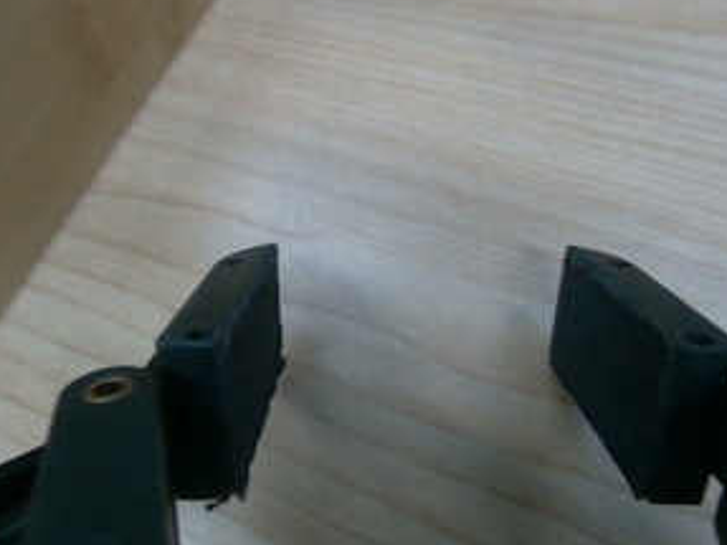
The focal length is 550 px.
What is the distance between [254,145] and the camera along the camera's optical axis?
0.134 m

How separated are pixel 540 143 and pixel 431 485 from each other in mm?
81

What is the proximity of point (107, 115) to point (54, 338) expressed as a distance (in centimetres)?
5.4

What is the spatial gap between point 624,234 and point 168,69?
120 millimetres

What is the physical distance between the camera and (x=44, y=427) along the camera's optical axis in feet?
0.357

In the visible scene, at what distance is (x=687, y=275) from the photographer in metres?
0.115

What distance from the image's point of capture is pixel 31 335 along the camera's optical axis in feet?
0.383

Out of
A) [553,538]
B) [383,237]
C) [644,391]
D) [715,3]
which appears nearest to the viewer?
[644,391]

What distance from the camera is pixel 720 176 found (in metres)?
0.124

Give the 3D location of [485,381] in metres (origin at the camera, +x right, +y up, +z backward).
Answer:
(0.024, -0.021, -0.109)

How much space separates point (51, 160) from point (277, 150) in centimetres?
4.9

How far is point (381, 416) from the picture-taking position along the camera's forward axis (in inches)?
4.21

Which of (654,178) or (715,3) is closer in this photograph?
(654,178)

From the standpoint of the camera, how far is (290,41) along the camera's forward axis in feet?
0.481

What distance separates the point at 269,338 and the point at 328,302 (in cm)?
3.0

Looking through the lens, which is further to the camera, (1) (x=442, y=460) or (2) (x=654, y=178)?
(2) (x=654, y=178)

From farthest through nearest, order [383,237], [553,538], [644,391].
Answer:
[383,237]
[553,538]
[644,391]

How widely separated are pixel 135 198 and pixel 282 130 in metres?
0.039

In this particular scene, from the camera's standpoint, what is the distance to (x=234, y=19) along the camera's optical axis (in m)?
0.151

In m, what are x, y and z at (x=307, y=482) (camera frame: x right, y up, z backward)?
(-0.010, -0.039, -0.103)

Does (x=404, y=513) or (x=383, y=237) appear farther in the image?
(x=383, y=237)

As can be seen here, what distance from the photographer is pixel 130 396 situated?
61 mm

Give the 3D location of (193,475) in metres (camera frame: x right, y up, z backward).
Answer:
(-0.021, -0.026, -0.070)
